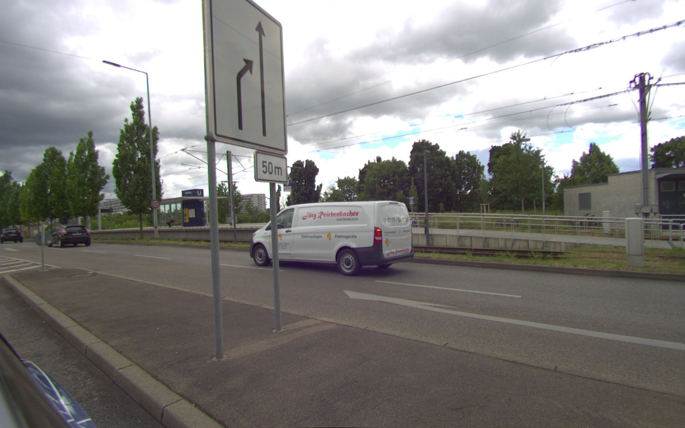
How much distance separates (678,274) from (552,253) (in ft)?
20.3

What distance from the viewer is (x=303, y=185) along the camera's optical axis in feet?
210

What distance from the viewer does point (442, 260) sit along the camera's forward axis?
32.9 ft

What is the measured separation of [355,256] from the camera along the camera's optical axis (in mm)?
8744

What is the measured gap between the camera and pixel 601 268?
8.32m

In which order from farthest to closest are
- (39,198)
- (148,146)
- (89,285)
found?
(39,198) → (148,146) → (89,285)

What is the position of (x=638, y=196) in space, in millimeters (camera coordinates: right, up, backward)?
(20042, 1047, -23641)

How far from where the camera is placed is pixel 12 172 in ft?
191

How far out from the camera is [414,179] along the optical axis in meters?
42.9

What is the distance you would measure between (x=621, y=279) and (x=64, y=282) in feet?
40.5

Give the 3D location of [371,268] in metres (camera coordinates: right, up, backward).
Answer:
(0.82, -1.30, -8.50)

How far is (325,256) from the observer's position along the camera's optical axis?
937 cm

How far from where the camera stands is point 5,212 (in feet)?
173

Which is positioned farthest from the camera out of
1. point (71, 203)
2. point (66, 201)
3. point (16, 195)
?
point (16, 195)

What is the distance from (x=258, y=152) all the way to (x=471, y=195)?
146ft

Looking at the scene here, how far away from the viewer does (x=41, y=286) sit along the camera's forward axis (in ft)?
25.3

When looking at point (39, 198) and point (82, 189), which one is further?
point (39, 198)

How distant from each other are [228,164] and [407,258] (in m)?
26.4

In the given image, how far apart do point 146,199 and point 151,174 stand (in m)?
1.90

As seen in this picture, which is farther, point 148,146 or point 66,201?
point 66,201

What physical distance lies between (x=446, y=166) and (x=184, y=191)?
30673mm

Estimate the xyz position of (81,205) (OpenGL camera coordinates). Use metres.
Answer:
(-22.72, 0.59, -31.60)

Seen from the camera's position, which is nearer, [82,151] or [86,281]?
[86,281]
